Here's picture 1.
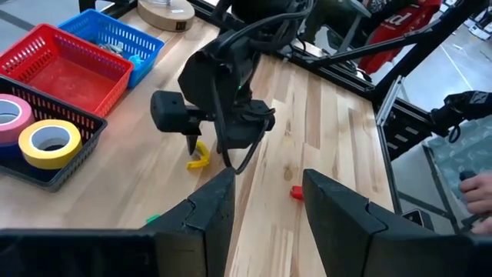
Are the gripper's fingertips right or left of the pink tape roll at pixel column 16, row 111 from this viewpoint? right
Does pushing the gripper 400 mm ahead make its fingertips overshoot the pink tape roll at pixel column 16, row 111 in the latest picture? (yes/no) yes
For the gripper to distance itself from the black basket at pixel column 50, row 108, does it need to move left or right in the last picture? right
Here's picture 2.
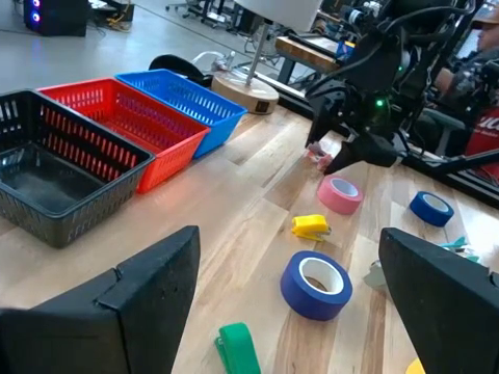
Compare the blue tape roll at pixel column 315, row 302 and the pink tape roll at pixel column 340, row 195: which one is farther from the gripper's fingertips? the pink tape roll
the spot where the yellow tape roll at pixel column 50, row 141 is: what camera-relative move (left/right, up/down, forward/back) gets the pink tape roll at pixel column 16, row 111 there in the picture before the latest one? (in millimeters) right: 42 mm, down: 38 mm, forward: 1 mm
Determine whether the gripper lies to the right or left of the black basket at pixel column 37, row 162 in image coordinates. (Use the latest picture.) right
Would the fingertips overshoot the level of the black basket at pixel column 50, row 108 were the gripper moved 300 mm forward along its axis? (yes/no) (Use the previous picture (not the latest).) yes
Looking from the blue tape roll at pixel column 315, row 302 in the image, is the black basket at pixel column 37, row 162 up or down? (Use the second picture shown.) up
